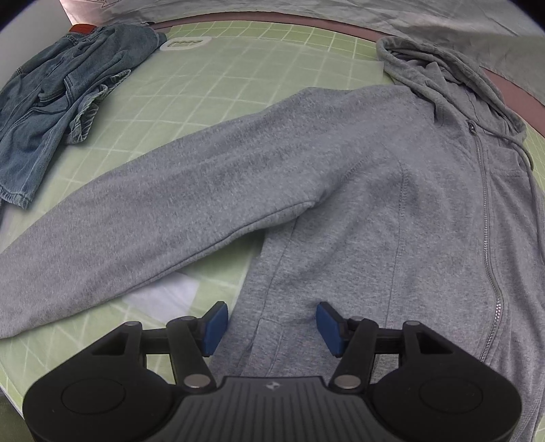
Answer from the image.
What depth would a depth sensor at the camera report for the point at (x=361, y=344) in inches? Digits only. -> 3.1
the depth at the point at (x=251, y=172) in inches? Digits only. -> 7.5
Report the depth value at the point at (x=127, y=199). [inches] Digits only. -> 7.7
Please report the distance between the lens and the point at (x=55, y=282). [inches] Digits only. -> 6.9
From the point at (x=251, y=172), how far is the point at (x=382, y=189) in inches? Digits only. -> 4.0
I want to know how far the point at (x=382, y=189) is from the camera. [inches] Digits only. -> 6.8
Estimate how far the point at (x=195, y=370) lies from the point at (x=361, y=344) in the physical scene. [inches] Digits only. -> 2.2
